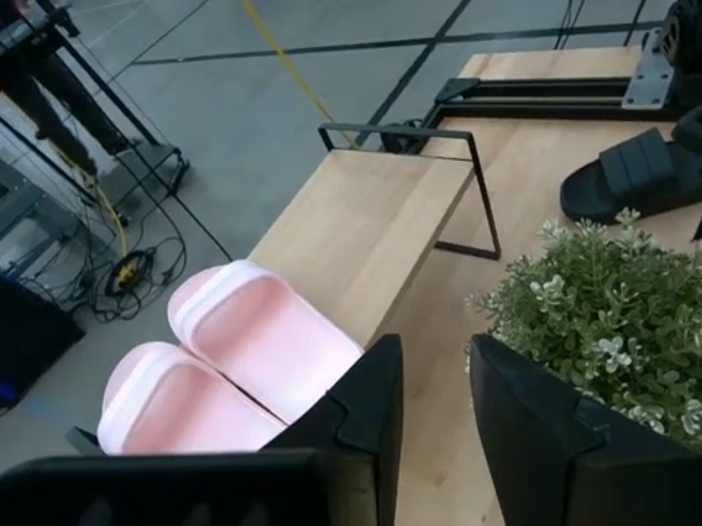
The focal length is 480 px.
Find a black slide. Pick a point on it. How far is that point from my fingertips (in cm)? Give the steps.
Where the fingertips would meet: pixel (435, 350), depth ≈ 11.0 cm
Black slide: pixel (642, 177), depth ≈ 51.3 cm
Forward = object depth − fingertip depth = 51.3 − 11.0 = 40.3 cm
Right of the fingertips ≈ 26.4 cm
Down from the fingertips ≈ -11.8 cm
Total distance = √(forward² + right² + down²) = √(40.3² + 26.4² + (-11.8)²) = 49.6 cm
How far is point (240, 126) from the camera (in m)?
2.964
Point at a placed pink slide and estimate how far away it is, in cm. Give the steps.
Pixel: (246, 323)
Edge pixels: (224, 373), (295, 292)
Size in pixels = √((295 − 224)² + (373 − 292)²) = 108 px
Real size ≈ 8.8 cm
Depth = focal length × real size ÷ size in pixels = 480 × 8.8 ÷ 108 = 39.1 cm
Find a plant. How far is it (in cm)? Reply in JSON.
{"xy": [613, 309], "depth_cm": 28.1}
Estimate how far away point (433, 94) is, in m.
2.378
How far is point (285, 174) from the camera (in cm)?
245.8
